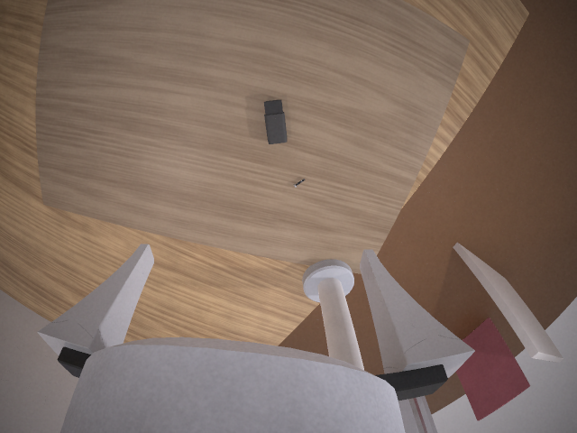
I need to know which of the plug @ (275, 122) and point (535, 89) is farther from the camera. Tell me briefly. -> Of the plug @ (275, 122) and point (535, 89), the one sitting further away is point (535, 89).
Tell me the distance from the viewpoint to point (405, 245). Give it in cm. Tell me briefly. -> Point (405, 245) appears at a camera distance of 145.0 centimetres.
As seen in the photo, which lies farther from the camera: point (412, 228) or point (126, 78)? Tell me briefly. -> Seen from the camera, of point (412, 228) and point (126, 78) the further one is point (412, 228).
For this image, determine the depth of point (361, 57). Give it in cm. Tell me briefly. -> Seen from the camera, point (361, 57) lies at a depth of 30.2 centimetres.
